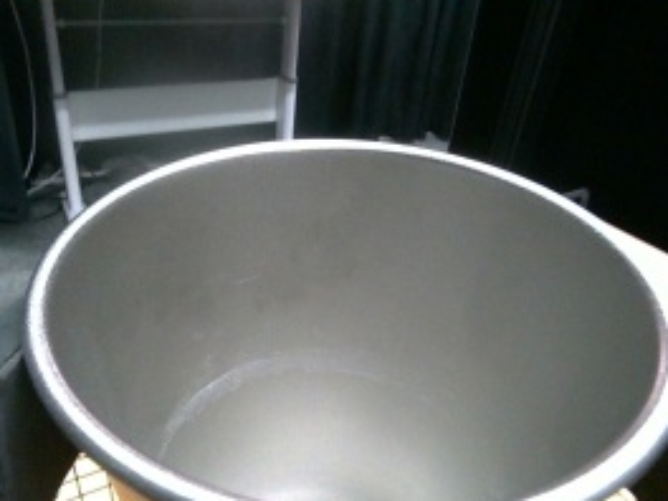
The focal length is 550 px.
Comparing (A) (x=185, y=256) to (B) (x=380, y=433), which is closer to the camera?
(A) (x=185, y=256)

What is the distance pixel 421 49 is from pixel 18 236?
1.72 m

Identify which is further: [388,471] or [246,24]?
[246,24]

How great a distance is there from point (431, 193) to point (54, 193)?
1943mm

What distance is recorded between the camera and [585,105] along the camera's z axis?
1.39 m

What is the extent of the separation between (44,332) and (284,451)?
0.297 feet

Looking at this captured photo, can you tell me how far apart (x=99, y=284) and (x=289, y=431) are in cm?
7.4

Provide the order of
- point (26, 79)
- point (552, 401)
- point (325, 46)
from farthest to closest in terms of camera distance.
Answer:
point (325, 46)
point (26, 79)
point (552, 401)

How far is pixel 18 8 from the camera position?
1.58m

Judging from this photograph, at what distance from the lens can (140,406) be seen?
0.10 meters

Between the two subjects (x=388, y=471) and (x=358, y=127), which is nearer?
(x=388, y=471)

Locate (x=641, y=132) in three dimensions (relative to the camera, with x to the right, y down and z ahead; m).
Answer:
(0.668, -0.257, 1.293)

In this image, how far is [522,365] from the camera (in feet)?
0.33

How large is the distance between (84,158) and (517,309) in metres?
2.16

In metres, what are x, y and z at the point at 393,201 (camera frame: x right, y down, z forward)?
(0.012, -0.010, 0.113)

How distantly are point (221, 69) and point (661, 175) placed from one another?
4.391 ft

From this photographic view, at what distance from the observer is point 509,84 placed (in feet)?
4.67

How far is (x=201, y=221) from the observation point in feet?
0.33

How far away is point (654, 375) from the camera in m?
0.07

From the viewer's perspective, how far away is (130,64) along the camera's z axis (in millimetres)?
1721

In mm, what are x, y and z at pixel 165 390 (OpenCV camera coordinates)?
(-34, 28, 106)

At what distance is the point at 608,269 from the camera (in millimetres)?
86

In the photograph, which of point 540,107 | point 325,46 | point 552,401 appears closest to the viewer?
point 552,401
